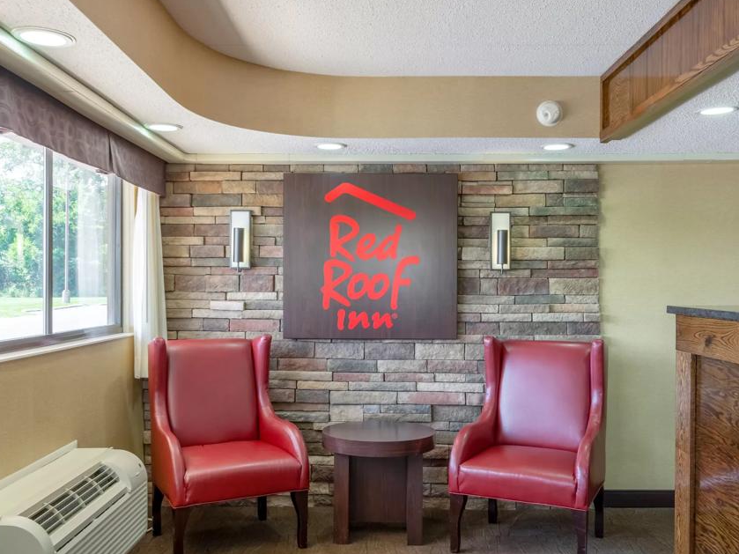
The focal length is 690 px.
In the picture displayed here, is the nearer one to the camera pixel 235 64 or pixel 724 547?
pixel 724 547

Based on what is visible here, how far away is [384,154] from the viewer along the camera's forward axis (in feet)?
13.4

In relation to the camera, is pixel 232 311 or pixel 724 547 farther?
pixel 232 311

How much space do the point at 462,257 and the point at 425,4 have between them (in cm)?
181

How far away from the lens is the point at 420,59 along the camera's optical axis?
10.9ft

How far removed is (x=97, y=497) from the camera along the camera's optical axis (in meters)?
2.74

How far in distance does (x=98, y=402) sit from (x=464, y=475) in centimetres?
187

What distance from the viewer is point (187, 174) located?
4205 mm

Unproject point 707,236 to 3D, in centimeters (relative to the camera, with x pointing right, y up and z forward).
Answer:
(205, 25, 417)

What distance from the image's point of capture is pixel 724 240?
13.7ft

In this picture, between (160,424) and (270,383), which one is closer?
(160,424)

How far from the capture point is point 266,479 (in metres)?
3.32

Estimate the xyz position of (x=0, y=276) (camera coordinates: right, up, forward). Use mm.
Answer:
(-1460, 4, 2741)

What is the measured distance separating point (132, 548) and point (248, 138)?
82.6 inches

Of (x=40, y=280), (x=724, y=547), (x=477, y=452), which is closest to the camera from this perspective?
(x=724, y=547)

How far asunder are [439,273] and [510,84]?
1148 mm

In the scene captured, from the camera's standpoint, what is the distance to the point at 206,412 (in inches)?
146

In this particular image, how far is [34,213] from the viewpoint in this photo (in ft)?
9.88

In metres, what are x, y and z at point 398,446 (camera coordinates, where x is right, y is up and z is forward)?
(0.14, -0.84, 3.43)

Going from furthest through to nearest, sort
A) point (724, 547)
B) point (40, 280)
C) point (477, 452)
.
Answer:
point (477, 452) > point (40, 280) > point (724, 547)

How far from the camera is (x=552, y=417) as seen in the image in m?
3.74

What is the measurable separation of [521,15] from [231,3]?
1134mm

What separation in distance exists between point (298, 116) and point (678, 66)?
1861mm
